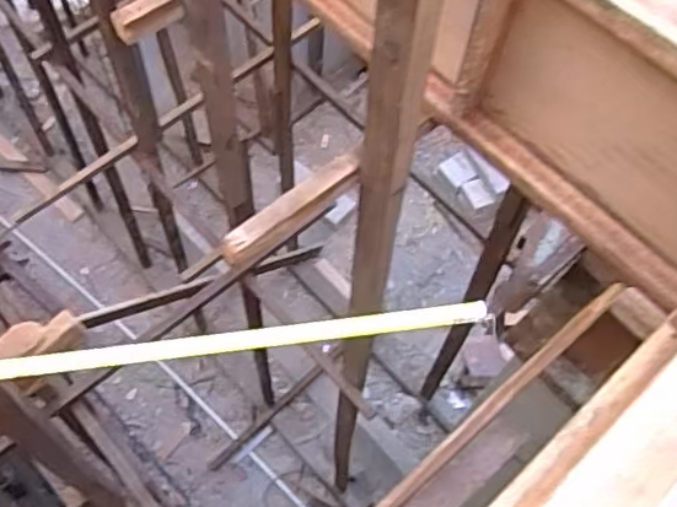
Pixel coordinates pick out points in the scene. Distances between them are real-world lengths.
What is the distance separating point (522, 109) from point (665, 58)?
1.086 ft

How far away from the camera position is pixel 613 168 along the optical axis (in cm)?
105.4

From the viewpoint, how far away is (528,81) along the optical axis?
3.505 ft

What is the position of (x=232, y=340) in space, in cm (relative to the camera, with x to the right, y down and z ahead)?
(-6.8, 5.6, 45.7)

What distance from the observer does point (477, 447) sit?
1001 millimetres

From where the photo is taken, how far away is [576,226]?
1.11 m

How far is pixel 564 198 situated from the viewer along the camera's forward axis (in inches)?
43.44

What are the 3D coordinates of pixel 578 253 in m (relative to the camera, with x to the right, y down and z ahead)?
(0.399, 0.000, 1.194)

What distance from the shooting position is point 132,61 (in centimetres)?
209.1

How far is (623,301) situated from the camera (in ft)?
3.59

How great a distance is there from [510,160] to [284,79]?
1.62 metres

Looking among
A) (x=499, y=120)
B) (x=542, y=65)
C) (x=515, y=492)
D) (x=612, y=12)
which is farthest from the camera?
(x=499, y=120)

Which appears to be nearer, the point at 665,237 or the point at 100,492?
the point at 665,237

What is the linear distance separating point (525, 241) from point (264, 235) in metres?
1.25

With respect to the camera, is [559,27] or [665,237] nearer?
[559,27]

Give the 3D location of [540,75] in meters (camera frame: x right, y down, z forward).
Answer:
(0.294, -0.260, 1.040)

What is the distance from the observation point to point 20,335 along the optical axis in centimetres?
103.4

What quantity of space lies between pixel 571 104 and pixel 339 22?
45.4 centimetres

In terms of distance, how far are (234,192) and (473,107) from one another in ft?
2.66

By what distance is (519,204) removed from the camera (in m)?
2.17

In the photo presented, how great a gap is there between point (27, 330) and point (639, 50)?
2.956ft

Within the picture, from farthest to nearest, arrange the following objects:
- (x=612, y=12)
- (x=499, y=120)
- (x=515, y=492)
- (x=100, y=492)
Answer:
(x=100, y=492) > (x=499, y=120) > (x=515, y=492) > (x=612, y=12)

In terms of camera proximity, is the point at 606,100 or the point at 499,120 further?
the point at 499,120
